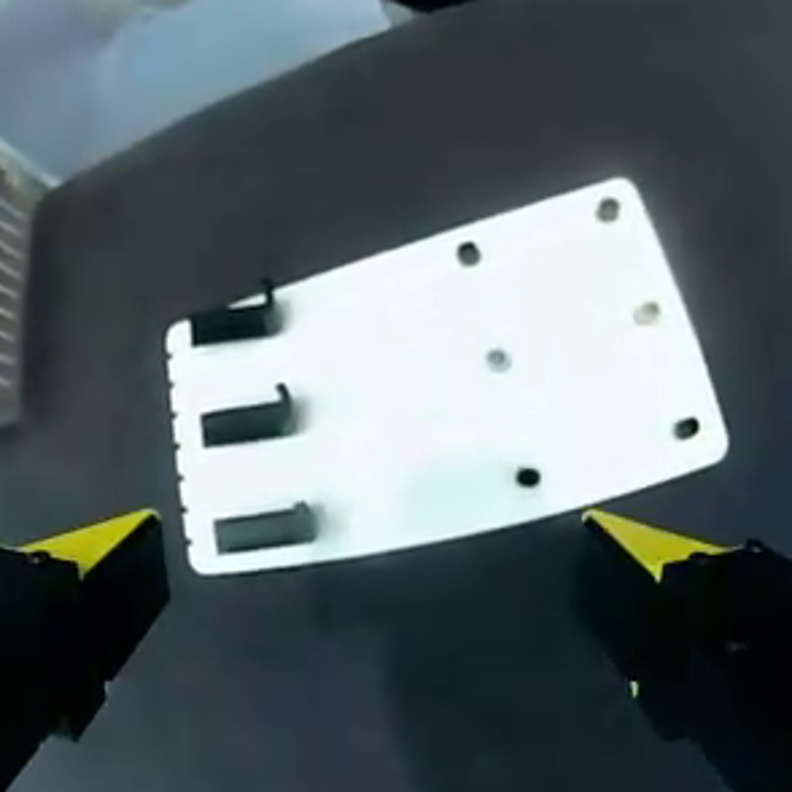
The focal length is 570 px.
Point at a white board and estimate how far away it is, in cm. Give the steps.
Position in the image: (459, 370)
Opposite edges: (381, 253), (471, 536)
Span in the image = sqrt((471 - 381)**2 + (536 - 253)**2) = 297 px
True span ~ 15.9 cm
Depth = focal length * true span / span in the image = 570 * 15.9 / 297 = 30.5 cm
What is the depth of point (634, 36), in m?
0.321
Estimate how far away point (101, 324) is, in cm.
38.1
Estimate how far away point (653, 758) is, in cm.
20.2
